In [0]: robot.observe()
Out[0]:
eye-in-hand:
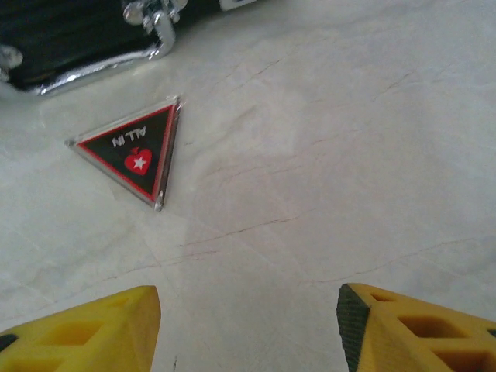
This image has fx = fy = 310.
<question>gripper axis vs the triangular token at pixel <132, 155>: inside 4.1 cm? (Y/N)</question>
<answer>N</answer>
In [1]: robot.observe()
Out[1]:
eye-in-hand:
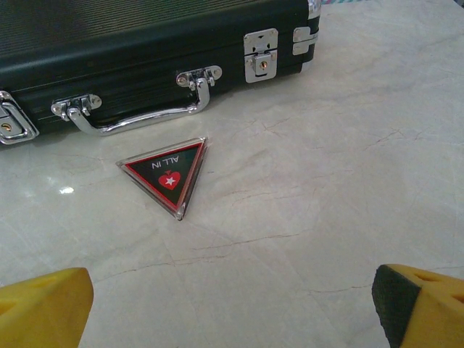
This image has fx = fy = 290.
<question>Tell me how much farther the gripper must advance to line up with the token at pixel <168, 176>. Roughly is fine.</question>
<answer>Roughly 11 cm ahead of the tips.</answer>
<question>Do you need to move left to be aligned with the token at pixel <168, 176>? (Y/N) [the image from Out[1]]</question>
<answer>Y</answer>
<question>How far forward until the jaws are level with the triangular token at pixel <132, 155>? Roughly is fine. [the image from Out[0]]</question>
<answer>I'd say 9 cm.</answer>
